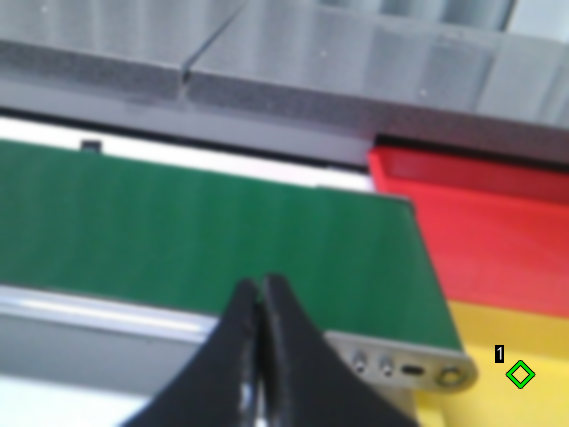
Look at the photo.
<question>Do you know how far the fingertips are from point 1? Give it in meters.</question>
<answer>approx. 0.288 metres</answer>
